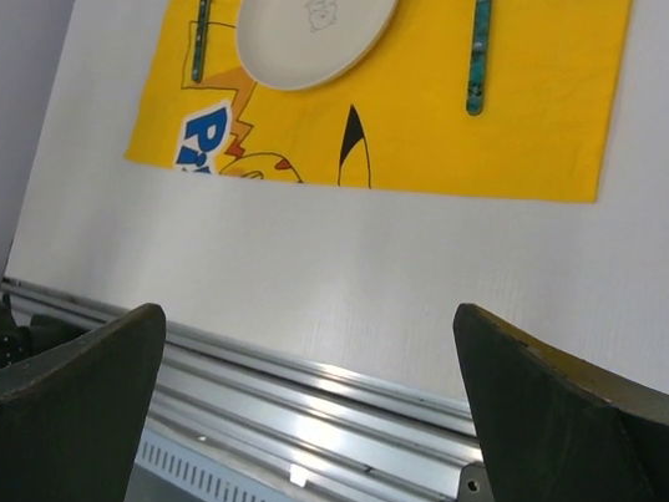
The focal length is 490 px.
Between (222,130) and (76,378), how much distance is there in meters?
0.49

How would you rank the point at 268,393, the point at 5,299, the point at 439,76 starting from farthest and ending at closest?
the point at 5,299, the point at 268,393, the point at 439,76

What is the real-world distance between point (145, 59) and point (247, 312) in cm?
40.3

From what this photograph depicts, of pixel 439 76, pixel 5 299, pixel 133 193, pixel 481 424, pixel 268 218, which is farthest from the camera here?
pixel 5 299

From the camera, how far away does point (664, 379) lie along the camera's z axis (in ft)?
1.02

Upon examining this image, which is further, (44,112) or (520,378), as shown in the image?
(44,112)

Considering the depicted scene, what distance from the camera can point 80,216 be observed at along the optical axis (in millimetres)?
673

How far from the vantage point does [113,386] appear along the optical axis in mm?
111

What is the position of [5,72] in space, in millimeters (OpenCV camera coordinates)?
(-544, -295, 777)

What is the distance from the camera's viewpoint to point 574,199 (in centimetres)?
35.2

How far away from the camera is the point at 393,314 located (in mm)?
410

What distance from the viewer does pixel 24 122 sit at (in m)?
0.81

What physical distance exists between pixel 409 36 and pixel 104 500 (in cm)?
43.8

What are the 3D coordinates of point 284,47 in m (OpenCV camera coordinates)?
(-0.054, -0.218, 0.518)

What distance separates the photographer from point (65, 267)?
26.44 inches

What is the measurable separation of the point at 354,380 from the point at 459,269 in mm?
129

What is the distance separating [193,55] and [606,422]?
0.63 meters

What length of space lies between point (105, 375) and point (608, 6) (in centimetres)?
41.7

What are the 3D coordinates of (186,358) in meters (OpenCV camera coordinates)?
(-0.159, 0.115, 0.520)

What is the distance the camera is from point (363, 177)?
44.6 cm

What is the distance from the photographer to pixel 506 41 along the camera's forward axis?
0.40 metres

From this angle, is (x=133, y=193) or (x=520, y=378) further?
(x=133, y=193)
